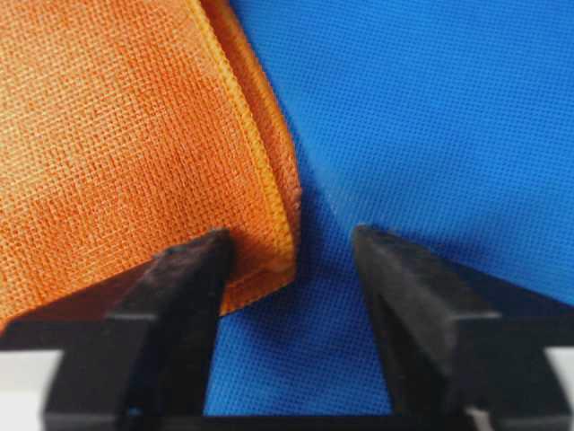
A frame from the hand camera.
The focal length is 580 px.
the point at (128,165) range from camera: 0.170 m.
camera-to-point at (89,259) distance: 0.169 m.
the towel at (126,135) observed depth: 0.171 m.
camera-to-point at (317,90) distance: 0.168 m.
